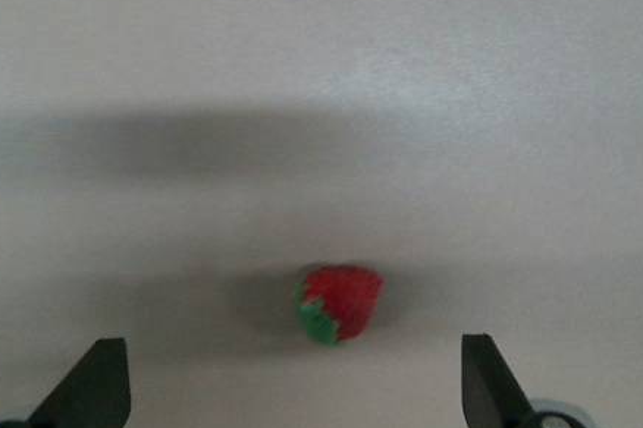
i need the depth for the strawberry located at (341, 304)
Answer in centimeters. Around 21.8 centimeters.
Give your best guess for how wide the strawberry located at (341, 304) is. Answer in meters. Around 0.030 meters.
